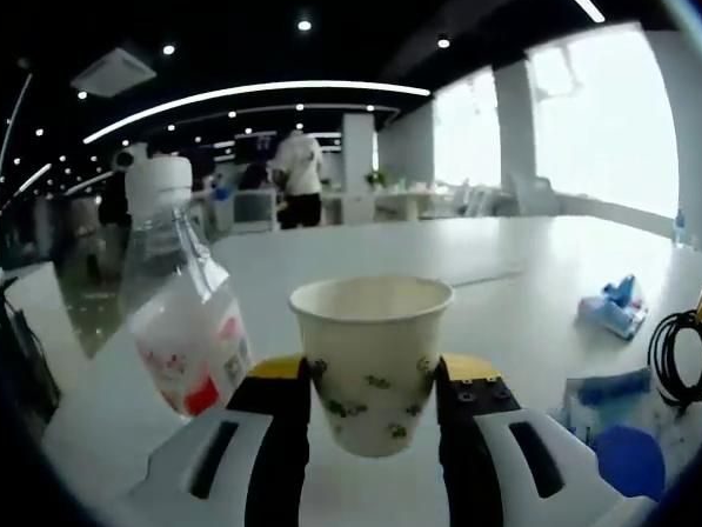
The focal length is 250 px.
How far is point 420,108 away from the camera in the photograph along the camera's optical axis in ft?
14.039

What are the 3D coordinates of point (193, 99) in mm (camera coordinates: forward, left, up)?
(2798, 2647, 2586)

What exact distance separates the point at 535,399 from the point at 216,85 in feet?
15.448

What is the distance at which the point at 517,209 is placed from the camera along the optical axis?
1.148m

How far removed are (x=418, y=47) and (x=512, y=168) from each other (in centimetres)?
208.5

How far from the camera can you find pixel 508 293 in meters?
0.323

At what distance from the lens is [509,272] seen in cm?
39.8

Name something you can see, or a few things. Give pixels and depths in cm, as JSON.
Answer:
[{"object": "paper cup", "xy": [372, 359], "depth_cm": 7.8}, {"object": "table", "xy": [455, 258], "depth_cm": 50.1}, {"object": "plastic bottle", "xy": [176, 318], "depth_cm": 7.7}]

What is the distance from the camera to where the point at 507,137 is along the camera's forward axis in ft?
7.682

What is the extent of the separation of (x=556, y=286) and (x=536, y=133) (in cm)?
272.7

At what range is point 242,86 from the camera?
283.8cm

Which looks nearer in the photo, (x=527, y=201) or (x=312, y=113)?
(x=527, y=201)

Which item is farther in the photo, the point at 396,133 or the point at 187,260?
the point at 396,133

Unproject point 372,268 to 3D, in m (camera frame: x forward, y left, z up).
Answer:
(0.464, -0.039, -0.010)

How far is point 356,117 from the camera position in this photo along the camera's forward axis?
198.92 inches

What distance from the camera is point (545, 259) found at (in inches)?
17.62

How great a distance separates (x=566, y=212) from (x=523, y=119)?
1222mm

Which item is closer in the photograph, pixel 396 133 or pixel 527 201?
pixel 527 201
